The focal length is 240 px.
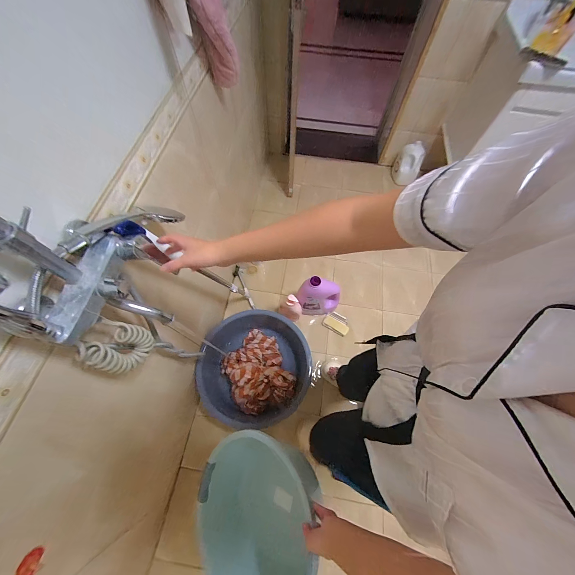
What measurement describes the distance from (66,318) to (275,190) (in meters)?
1.539

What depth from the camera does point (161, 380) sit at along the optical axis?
3.058ft

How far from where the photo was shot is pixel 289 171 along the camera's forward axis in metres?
1.680

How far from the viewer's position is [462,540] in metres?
0.170

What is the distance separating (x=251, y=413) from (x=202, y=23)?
1.307 metres

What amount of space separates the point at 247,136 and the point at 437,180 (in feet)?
5.054

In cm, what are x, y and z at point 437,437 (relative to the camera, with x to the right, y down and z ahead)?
(13.2, 13.3, 21.6)

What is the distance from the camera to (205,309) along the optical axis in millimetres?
1277

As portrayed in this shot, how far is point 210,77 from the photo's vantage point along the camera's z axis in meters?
0.826

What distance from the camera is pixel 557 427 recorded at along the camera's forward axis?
14.2 centimetres

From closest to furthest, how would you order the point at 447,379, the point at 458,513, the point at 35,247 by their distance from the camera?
the point at 458,513 → the point at 447,379 → the point at 35,247

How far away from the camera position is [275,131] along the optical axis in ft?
4.929

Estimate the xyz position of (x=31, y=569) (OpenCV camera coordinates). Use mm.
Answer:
(-463, 509, 441)

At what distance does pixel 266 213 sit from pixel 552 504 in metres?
1.760

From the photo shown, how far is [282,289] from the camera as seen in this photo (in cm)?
143.7

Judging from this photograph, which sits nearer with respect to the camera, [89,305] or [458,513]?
[458,513]

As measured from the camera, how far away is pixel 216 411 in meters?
1.017

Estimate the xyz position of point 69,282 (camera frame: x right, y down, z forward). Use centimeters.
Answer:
(-34.7, -0.8, 38.9)

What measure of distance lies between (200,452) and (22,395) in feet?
2.992

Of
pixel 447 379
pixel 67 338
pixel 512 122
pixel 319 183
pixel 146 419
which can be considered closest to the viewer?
pixel 447 379

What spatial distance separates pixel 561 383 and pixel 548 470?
0.160ft

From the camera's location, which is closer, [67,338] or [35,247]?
[35,247]

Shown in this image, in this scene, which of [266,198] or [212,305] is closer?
[212,305]
